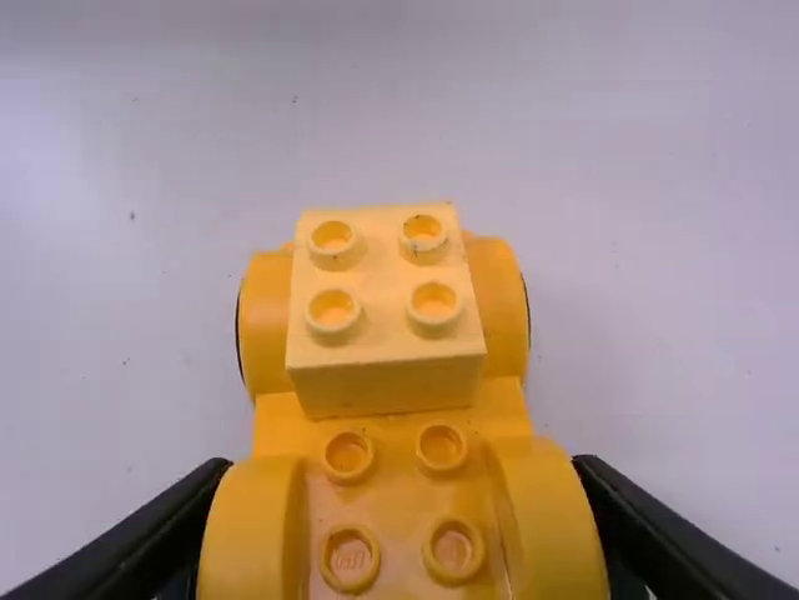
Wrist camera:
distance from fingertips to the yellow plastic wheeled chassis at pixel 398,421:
1.8 cm
